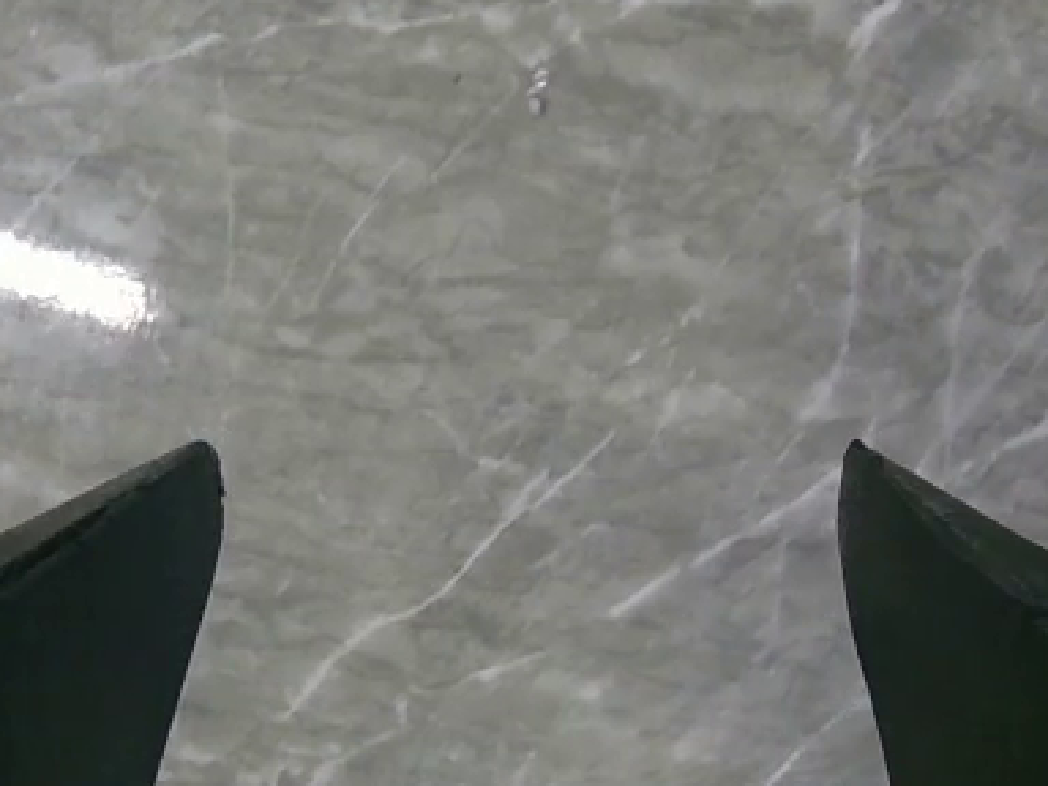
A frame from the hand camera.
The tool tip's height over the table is 15.2 centimetres.
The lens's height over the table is 29.3 centimetres.
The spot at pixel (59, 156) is 0.0 centimetres above the table.
